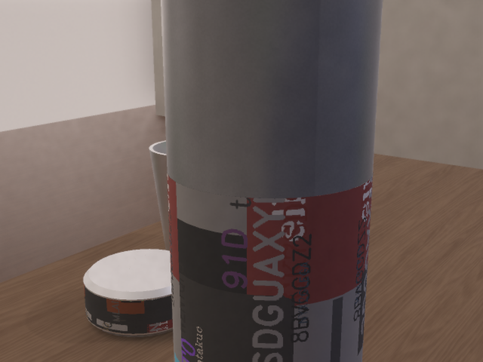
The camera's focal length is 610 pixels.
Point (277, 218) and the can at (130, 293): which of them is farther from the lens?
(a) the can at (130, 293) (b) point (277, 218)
(a) the can at (130, 293)
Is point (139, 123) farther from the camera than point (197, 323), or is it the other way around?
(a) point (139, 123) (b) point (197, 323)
(a) point (139, 123)
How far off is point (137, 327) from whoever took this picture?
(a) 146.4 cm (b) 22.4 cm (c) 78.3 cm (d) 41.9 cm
(d) 41.9 cm
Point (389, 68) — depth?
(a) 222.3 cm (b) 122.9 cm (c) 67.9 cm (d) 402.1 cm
(d) 402.1 cm
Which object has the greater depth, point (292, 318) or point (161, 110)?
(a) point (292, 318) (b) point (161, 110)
(b) point (161, 110)
